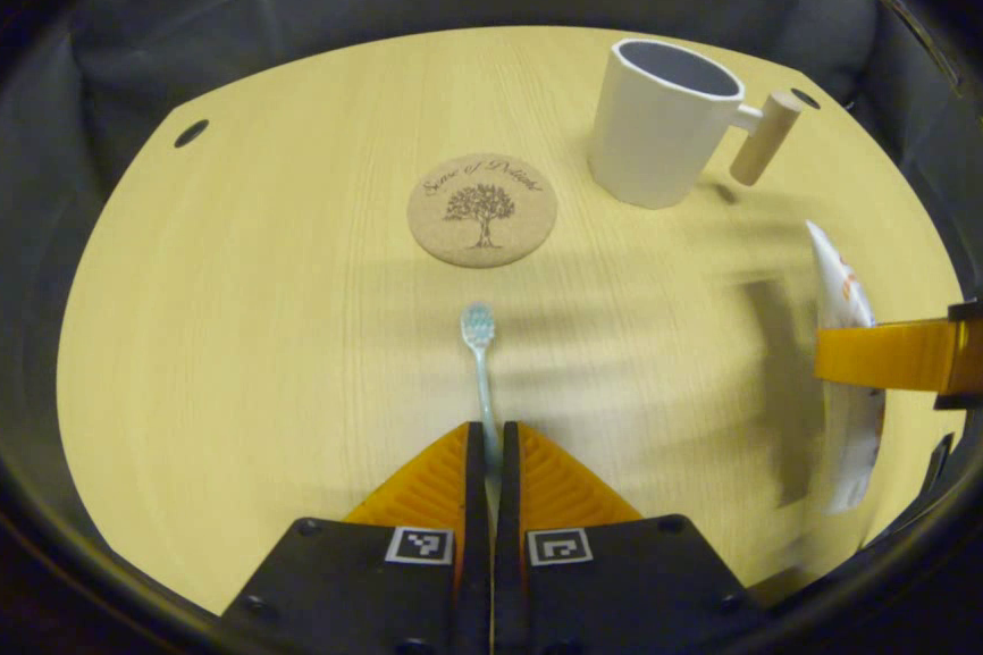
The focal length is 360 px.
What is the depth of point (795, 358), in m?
0.174
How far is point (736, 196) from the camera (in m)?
0.230
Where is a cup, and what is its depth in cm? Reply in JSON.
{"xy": [672, 95], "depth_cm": 13.8}
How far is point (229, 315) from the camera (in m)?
0.199
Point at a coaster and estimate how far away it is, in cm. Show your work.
Position in the image: (480, 201)
Endpoints: (408, 211), (555, 211)
Apparent size = 555 − 408 = 147 px
Real size ≈ 9.3 cm
Distance from the camera = focal length × real size ÷ apparent size = 360 × 9.3 ÷ 147 = 22.8 cm
